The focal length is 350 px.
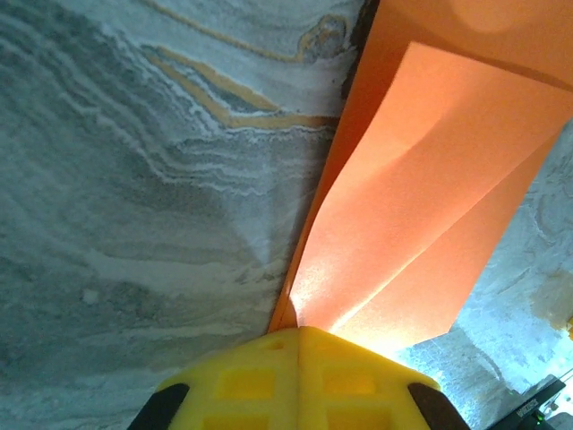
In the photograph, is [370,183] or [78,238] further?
[370,183]

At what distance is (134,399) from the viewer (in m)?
0.073

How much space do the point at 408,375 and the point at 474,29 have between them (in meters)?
0.071

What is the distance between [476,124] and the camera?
8.6cm

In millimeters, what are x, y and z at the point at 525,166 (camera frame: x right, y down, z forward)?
(78, -16, 115)

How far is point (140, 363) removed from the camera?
69 millimetres

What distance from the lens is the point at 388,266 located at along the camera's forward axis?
97mm

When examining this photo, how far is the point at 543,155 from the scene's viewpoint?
0.118 m

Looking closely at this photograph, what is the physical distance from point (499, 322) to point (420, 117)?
0.160m

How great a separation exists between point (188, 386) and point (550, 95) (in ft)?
0.393

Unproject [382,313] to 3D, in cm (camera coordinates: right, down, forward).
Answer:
(2.9, 3.1, 11.1)

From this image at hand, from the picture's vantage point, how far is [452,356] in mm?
170

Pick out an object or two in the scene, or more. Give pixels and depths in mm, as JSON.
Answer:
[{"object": "paper", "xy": [431, 180], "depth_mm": 87}]

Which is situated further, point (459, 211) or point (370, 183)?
point (459, 211)

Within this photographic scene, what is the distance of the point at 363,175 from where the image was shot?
0.074 metres

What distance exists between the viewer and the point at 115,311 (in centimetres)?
6.1

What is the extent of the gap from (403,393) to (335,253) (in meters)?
0.033
